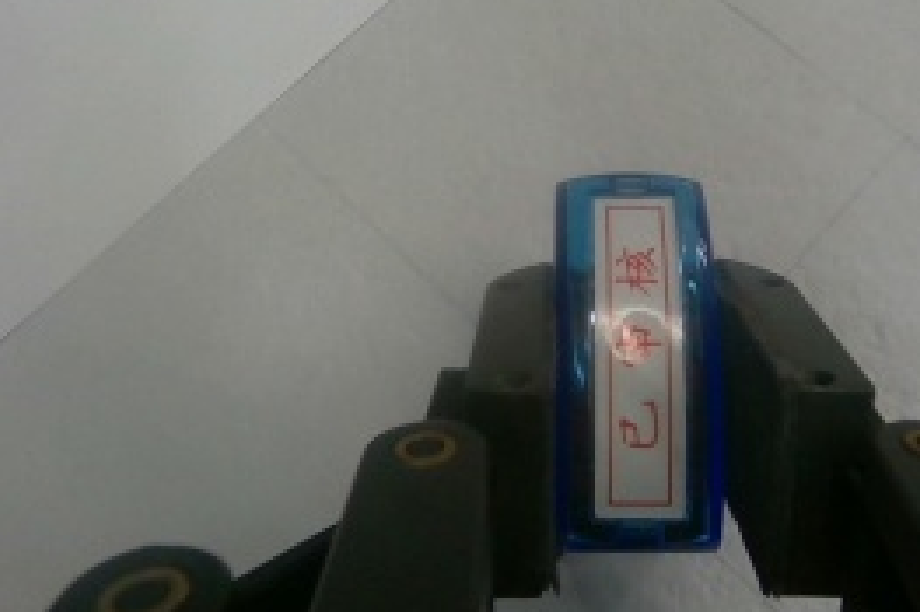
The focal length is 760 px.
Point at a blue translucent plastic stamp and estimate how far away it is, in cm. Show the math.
Pixel: (634, 288)
Opposite edges: (640, 176), (640, 547)
Apparent size = 547 − 176 = 371 px
Real size ≈ 4.5 cm
Depth = focal length × real size / apparent size = 760 × 4.5 / 371 = 9.2 cm
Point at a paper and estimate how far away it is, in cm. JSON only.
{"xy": [78, 15], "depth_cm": 17.2}
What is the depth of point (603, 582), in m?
0.135
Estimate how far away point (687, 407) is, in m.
0.087
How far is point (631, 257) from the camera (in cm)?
9.2
